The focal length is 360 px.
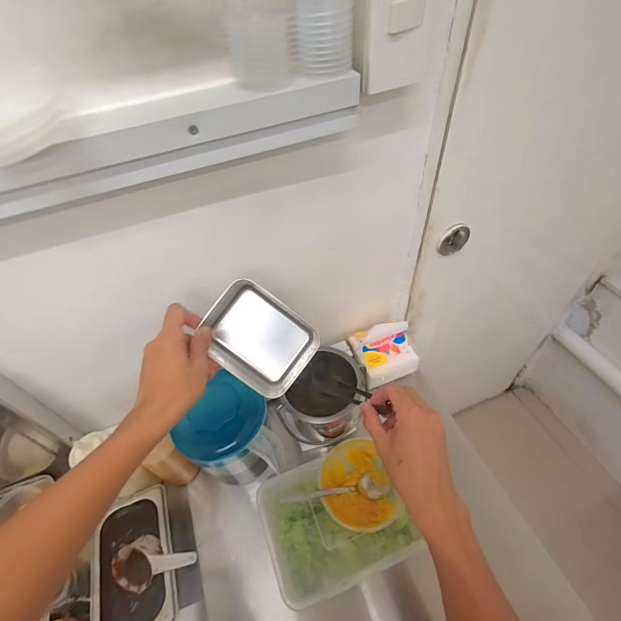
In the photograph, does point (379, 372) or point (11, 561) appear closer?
point (11, 561)

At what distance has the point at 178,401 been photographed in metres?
0.366

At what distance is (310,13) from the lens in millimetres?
304

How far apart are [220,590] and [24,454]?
0.507m

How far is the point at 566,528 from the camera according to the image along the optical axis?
54.08 inches

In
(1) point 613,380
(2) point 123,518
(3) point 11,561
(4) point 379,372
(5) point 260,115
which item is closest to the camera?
(3) point 11,561

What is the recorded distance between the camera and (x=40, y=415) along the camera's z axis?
0.504 metres

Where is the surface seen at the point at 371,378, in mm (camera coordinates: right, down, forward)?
(111, 123, 652)

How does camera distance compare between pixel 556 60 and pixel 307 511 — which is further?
pixel 556 60

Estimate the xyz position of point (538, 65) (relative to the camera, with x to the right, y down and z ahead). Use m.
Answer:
(0.664, -0.714, 1.048)

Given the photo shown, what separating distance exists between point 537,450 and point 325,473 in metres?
1.310

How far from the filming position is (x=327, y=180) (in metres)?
0.449

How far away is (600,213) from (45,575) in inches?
51.28

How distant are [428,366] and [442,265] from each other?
416 mm

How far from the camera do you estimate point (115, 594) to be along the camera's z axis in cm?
47.0

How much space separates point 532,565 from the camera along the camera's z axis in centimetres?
128.7

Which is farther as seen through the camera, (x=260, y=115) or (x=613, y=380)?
(x=613, y=380)

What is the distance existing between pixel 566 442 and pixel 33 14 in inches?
68.58

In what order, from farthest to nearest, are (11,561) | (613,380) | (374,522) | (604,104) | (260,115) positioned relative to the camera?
(613,380)
(604,104)
(374,522)
(260,115)
(11,561)

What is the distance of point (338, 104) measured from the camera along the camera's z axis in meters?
0.343

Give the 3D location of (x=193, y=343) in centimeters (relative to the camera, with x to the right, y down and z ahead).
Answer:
(-13.1, 3.7, 40.3)

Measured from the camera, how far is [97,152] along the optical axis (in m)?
0.300

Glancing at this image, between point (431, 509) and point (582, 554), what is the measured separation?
1529mm
